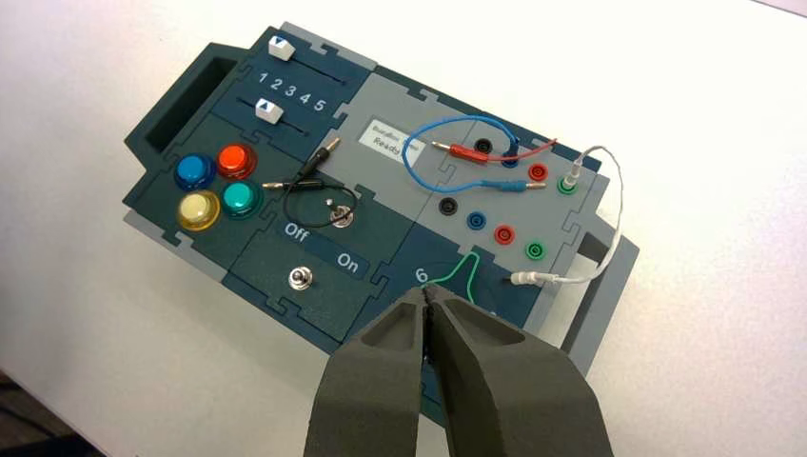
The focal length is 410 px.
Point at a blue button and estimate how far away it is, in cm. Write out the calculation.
Position in the image: (194, 175)
Endpoints: (175, 172), (214, 172)
Span in pixels = 214 - 175 = 39 px
Real span ≈ 2.9 cm
Distance = focal length * real span / span in pixels = 410 * 2.9 / 39 = 30.5 cm
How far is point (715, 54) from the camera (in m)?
0.42
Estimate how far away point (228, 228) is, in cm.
30.2
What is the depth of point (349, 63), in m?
0.34
